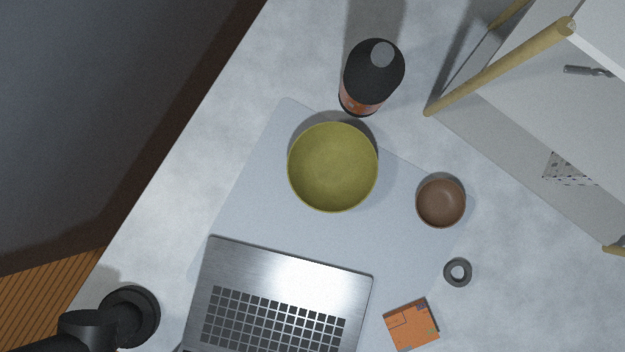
depth to the bowl at (x=440, y=203) ... 37.5 inches
distance camera to the laptop at (x=272, y=308) ... 37.0 inches
the spot at pixel (x=83, y=274) distance from viewpoint ... 62.9 inches
more distant: the spot at pixel (x=18, y=285) or the spot at pixel (x=623, y=281) ... the spot at pixel (x=18, y=285)
greater camera distance (the bottle at (x=370, y=76), the spot at pixel (x=504, y=131)) ... the spot at pixel (x=504, y=131)
dist the laptop at (x=272, y=308) to the bowl at (x=440, y=203) ... 15.1 inches
spatial distance the bottle at (x=370, y=76) to the spot at pixel (x=353, y=176) ... 11.6 inches
d(the spot at pixel (x=119, y=295), the spot at pixel (x=419, y=205)) ... 23.5 inches
